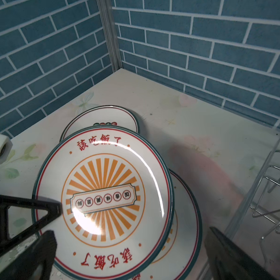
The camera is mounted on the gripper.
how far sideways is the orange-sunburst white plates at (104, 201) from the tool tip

Centering the tool tip on the orange-sunburst white plates at (104, 201) calls for a sideways translation of 2.9cm to the left.

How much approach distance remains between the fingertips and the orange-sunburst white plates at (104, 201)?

Moving straight along its axis, the tool tip reaches the level of the orange-sunburst white plates at (104, 201) after 9.2cm.

